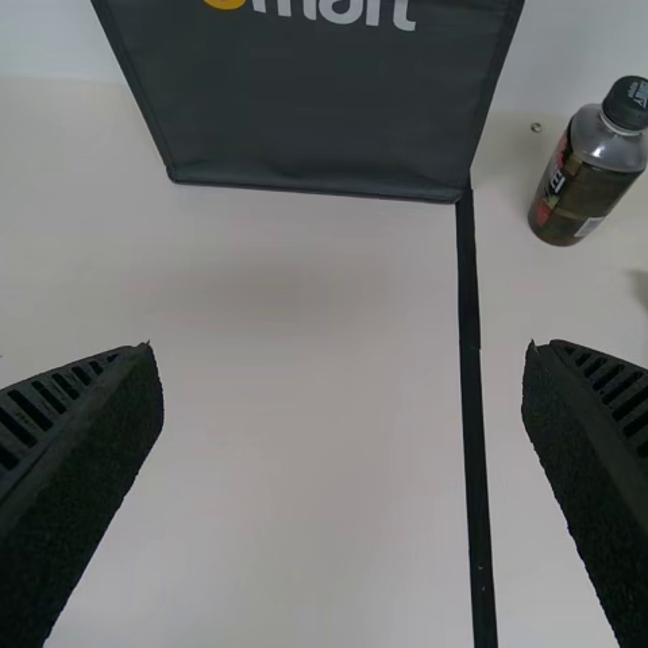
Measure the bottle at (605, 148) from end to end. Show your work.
Actual size: about 16.3 cm
Edges: (557, 244), (641, 77)
Size in the image = sqrt((641 - 557)^2 + (244 - 77)^2) = 187 px
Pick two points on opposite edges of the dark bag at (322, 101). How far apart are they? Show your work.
Actual size: about 29.1 cm
Edges: (137, 101), (490, 101)
Size in the image = 490 - 137 = 353 px
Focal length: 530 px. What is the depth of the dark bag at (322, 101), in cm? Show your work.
Depth = focal length * actual size / size in the image = 530 * 29.1 / 353 = 43.7 cm
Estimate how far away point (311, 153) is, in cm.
48.7
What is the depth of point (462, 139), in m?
0.467
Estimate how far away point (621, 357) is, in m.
0.482
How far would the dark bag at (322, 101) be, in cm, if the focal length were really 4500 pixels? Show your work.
Depth = focal length * actual size / size in the image = 4500 * 29.1 / 353 = 371.0 cm
